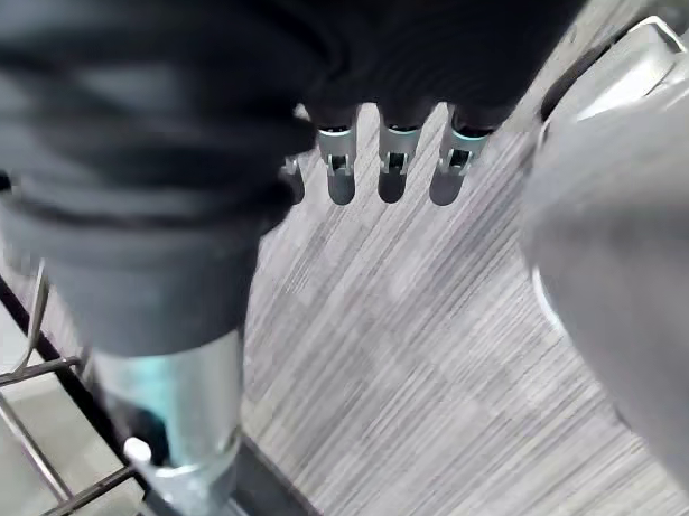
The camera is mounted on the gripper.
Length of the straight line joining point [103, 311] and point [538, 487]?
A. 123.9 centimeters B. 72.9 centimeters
B.
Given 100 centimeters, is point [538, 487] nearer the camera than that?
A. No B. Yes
B.
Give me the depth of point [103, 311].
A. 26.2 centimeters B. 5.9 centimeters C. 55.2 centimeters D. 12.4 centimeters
B.
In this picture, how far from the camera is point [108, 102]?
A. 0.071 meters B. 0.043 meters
B.
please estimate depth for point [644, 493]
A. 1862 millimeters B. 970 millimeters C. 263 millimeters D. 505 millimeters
D.
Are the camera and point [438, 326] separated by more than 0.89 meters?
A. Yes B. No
B.
